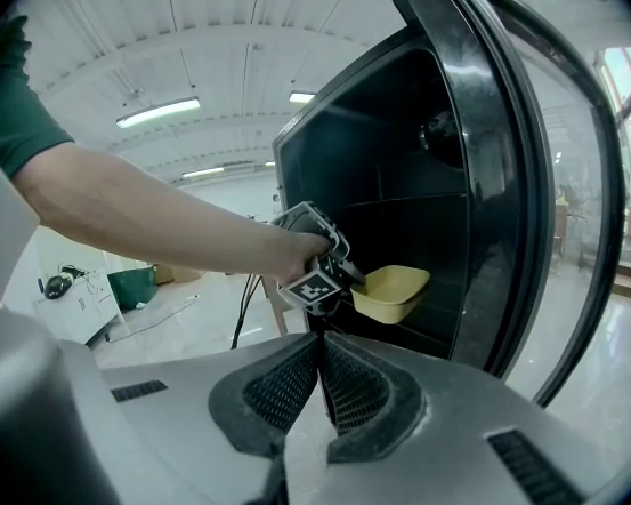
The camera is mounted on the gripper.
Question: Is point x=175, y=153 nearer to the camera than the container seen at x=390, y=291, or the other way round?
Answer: container seen at x=390, y=291

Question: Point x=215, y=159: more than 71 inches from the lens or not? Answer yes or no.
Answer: Yes.

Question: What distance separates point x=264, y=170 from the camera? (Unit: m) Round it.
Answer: 5.23

